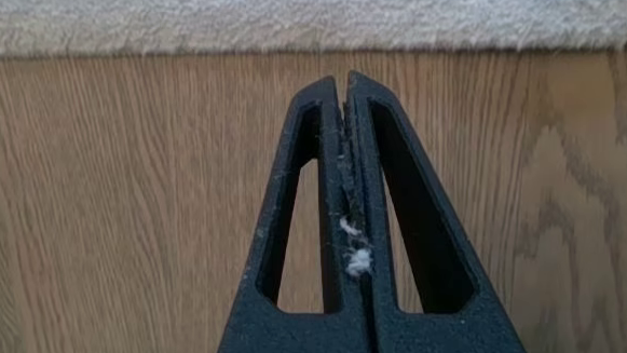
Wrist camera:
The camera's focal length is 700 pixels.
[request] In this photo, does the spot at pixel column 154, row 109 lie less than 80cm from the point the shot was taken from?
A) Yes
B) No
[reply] A
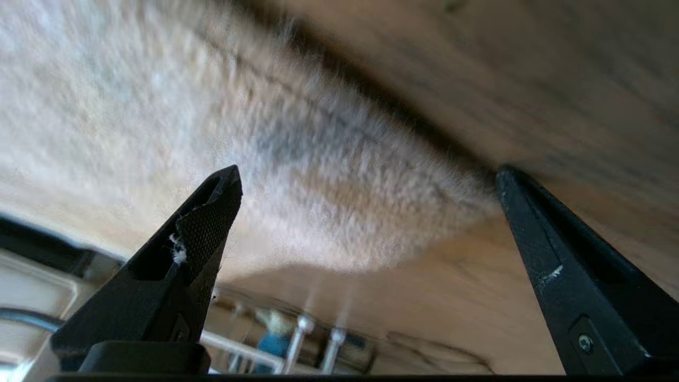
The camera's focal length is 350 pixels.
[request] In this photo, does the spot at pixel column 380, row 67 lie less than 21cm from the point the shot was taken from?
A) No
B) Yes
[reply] B
